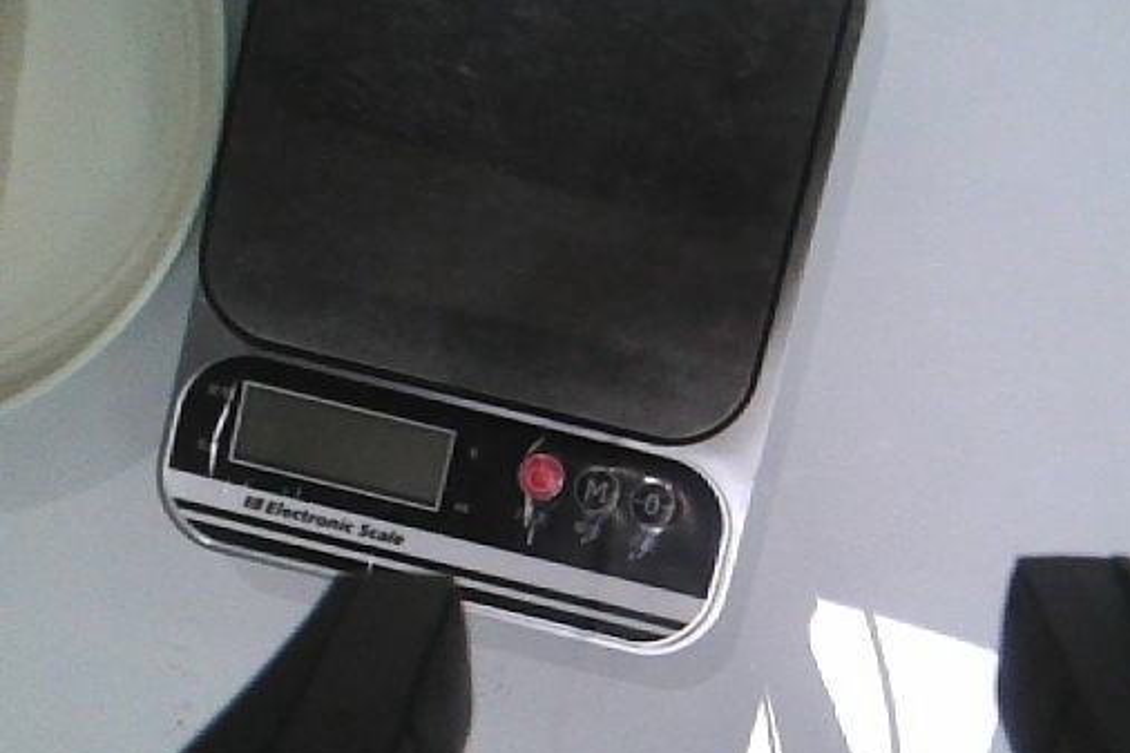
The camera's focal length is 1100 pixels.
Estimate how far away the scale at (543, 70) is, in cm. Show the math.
True span ≈ 14.0 cm
Edge pixels: (219, 147), (799, 267)
Span in pixels = √((799 - 219)² + (267 - 147)²) = 592 px
Distance = focal length × true span / span in pixels = 1100 × 14.0 / 592 = 26.0 cm
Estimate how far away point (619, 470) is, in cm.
27.8
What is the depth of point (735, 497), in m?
0.278
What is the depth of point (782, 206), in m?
0.262
